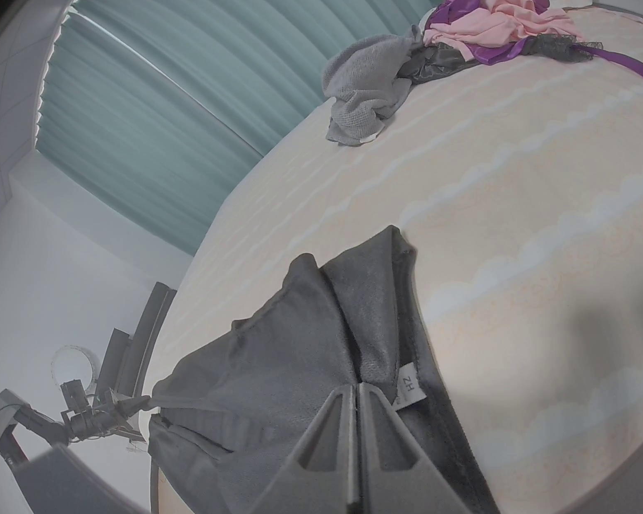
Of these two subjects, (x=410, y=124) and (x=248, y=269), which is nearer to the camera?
(x=410, y=124)

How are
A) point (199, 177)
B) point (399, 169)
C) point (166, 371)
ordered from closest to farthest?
1. point (399, 169)
2. point (166, 371)
3. point (199, 177)

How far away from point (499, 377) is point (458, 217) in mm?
98

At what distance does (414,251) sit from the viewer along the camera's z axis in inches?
5.18

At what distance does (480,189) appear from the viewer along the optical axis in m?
0.119

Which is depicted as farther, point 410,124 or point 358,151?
point 358,151

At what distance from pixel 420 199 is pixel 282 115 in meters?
1.556

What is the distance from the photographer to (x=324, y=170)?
334mm

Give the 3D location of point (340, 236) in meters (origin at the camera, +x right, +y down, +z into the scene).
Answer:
(0.018, -0.020, 0.200)

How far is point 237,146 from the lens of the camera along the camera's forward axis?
59.99 inches

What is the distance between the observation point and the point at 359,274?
131mm

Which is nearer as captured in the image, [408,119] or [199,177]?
[408,119]

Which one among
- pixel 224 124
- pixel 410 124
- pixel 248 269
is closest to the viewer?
pixel 410 124

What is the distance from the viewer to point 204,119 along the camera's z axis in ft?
4.465

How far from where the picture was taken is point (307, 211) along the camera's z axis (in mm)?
285

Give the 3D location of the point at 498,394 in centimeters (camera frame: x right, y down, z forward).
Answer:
(7.3, 5.7, 5.9)

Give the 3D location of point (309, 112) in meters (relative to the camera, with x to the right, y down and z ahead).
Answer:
(-0.107, -0.984, 1.330)

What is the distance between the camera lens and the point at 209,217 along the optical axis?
2065 mm

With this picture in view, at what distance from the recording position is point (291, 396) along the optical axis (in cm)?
12.4

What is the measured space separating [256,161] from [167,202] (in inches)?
42.90

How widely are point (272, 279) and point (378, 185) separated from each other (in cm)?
15.6

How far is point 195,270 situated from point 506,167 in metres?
0.924

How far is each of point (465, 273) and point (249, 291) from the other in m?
0.256
